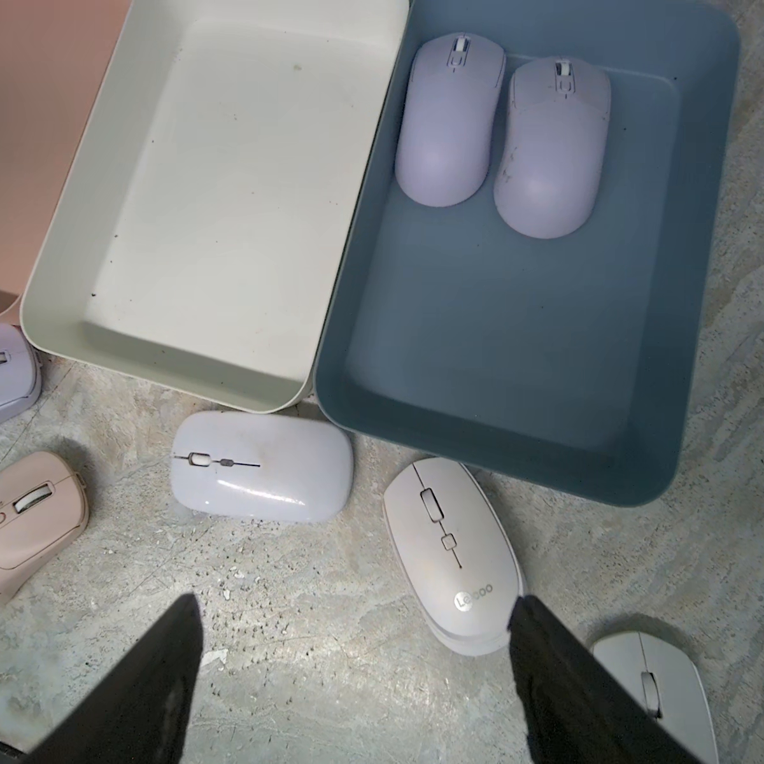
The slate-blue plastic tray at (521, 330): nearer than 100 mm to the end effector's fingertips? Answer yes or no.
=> No
